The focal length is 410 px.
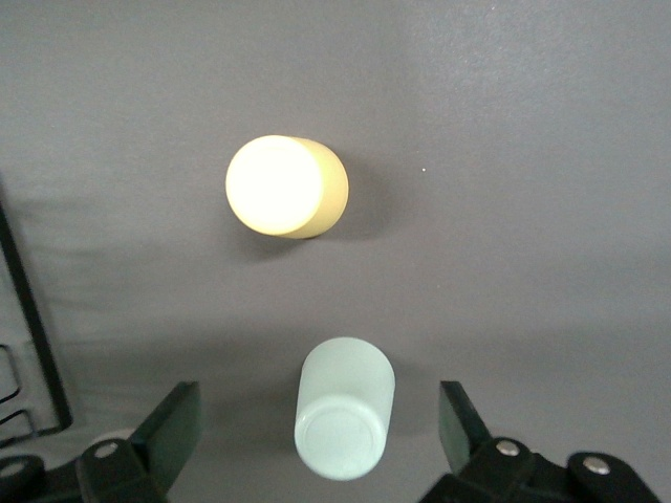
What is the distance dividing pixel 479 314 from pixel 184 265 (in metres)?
0.237

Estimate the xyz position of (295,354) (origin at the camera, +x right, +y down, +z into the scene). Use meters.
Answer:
(-0.035, 0.082, 0.329)

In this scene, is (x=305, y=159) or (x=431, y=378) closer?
(x=305, y=159)

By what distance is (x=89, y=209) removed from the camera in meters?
0.323

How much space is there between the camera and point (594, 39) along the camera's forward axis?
28.5 cm

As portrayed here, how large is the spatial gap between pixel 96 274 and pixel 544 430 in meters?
0.385

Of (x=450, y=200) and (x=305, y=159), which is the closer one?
(x=305, y=159)

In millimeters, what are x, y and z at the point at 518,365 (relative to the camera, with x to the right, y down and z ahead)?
(143, 89, 319)

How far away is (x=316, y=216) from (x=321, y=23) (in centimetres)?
15.7

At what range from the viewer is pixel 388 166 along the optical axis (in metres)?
0.305

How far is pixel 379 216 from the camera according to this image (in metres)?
0.311

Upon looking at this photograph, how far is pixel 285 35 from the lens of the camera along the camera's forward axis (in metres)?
0.297

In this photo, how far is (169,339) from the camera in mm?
333

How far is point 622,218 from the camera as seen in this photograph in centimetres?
30.0

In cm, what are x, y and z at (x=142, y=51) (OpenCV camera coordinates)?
(-14.9, -15.3, 30.5)

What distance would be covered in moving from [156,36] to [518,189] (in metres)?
0.295

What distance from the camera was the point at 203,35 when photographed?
30.1cm

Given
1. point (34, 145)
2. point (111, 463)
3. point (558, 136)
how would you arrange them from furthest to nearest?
point (34, 145) → point (558, 136) → point (111, 463)

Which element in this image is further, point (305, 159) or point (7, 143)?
point (7, 143)

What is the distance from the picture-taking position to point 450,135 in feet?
0.984

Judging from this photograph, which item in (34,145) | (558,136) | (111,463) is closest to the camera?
(111,463)

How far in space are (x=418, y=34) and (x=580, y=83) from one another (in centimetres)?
12.2

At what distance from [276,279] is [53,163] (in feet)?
0.656
